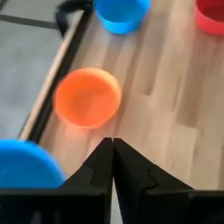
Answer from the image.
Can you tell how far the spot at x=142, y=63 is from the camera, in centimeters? ~43.5 cm
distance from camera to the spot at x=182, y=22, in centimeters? ~46.9 cm
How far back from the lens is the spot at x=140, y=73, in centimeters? ~42.7 cm
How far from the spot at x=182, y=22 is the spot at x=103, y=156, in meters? ~0.476 m
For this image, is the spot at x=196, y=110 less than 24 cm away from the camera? no
